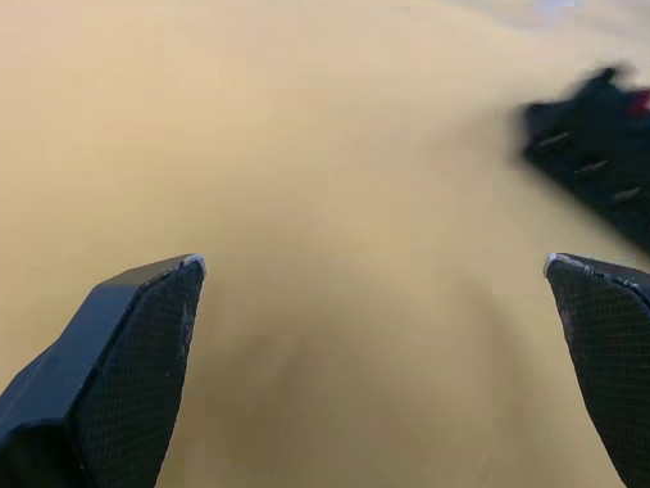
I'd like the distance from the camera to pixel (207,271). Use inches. ~4 inches
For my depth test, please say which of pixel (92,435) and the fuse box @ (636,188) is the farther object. The fuse box @ (636,188)
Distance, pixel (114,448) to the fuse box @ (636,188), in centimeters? ~17 centimeters
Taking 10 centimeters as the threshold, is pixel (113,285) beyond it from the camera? No
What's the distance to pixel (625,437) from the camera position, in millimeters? ~76 millimeters
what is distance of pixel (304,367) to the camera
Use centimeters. ~11 centimeters
